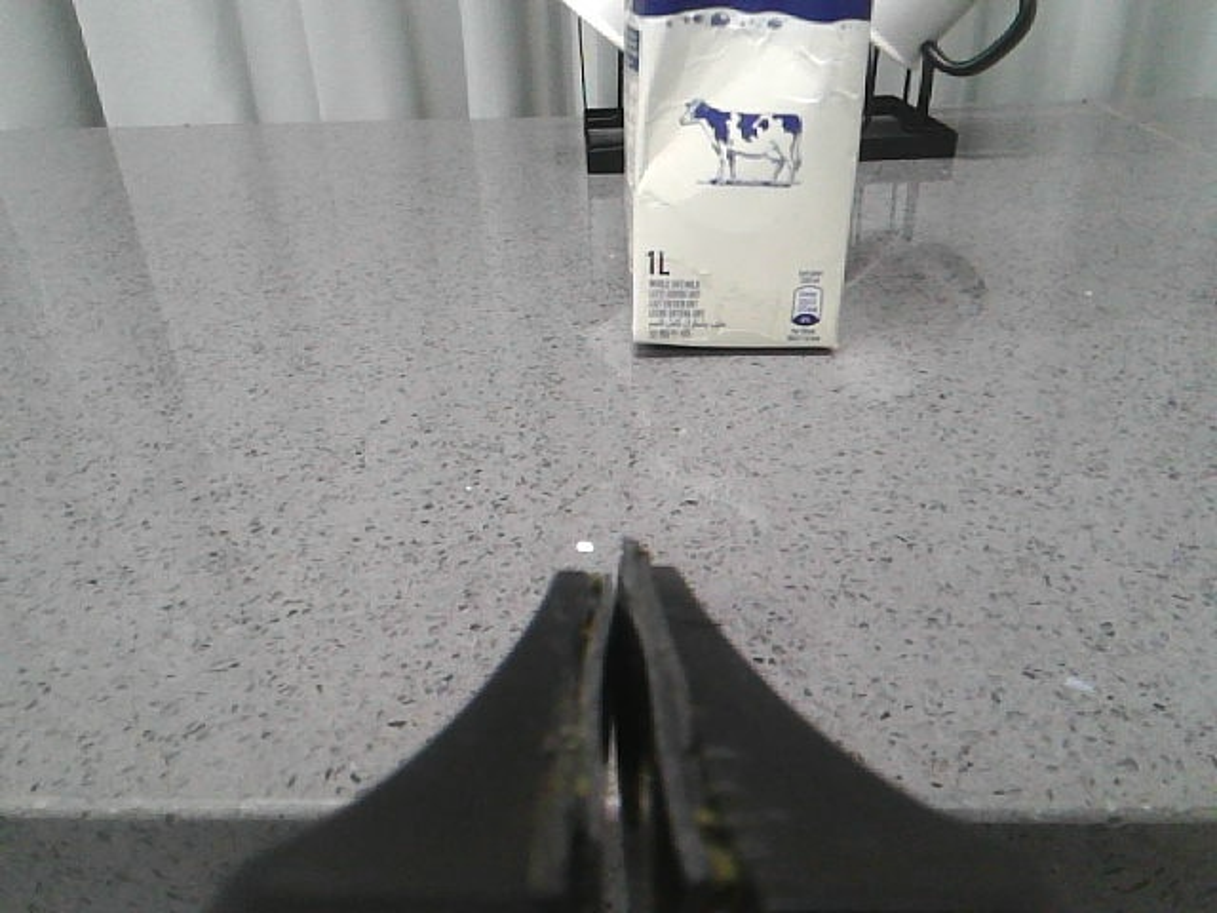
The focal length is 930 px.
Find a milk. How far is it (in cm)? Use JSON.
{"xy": [742, 96], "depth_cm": 29.2}
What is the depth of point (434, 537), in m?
0.245
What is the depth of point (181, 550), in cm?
24.4
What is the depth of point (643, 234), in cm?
31.4
